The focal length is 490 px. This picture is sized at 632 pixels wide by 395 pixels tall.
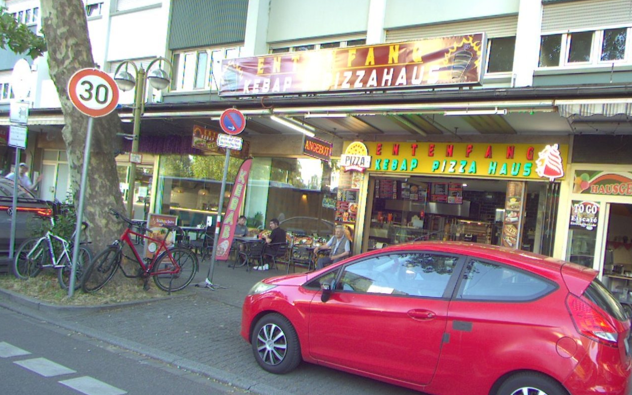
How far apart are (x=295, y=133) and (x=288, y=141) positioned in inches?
14.2

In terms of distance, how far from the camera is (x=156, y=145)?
51.4 ft

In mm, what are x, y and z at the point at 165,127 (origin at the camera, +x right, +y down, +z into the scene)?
(-4113, -1829, 14512)

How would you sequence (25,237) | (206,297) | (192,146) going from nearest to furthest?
(206,297)
(25,237)
(192,146)

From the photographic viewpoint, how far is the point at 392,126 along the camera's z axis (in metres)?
10.4

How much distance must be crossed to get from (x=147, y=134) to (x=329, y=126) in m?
7.21

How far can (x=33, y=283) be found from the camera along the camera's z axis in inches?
301

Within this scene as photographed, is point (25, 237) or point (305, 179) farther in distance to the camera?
point (305, 179)

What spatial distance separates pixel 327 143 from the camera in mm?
11138

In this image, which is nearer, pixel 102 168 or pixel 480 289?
pixel 480 289

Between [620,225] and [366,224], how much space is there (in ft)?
22.5

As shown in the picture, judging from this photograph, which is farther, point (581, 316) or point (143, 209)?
point (143, 209)

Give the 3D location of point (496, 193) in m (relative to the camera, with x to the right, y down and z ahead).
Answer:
(5.75, -0.13, 15.23)

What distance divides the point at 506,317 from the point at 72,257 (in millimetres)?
6332

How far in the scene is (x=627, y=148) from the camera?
26.7 feet

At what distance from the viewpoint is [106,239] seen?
7.69 metres

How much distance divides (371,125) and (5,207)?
672cm

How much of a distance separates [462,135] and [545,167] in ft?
6.04

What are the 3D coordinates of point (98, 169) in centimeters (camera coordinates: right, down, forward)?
(-299, -36, 736)

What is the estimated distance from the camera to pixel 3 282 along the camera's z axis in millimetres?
7800

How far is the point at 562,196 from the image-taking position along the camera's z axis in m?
8.65

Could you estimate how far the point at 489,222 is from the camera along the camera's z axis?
15.3 m

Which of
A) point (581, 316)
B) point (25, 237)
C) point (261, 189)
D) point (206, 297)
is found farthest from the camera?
point (261, 189)
